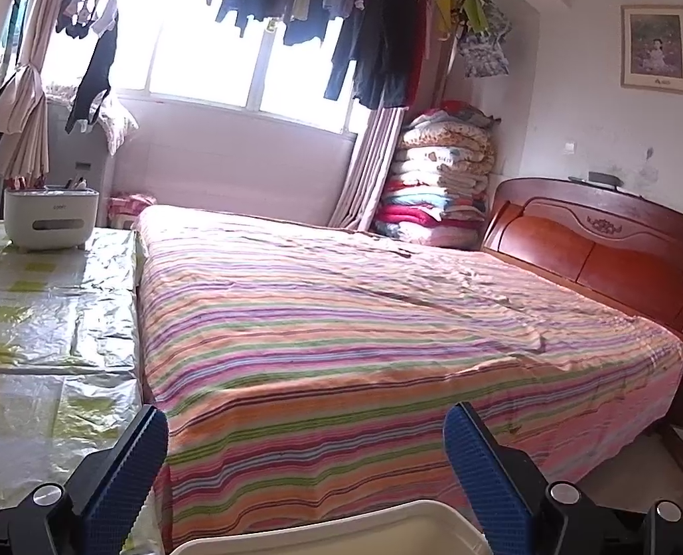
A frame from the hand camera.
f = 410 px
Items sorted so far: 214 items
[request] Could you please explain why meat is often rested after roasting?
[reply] Resting lets the juices settle back through the meat, so it stays moister when sliced.
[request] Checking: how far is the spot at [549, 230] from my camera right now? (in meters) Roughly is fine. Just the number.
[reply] 2.2
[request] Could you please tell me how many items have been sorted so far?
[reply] So far, 214 items have been sorted.
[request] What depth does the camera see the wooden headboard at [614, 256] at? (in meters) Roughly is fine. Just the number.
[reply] 1.8
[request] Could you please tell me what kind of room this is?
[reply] A bedroom.
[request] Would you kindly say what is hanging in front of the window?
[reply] Clothes are hanging there.
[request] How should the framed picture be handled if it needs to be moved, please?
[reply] Gently, holding the frame with both hands.
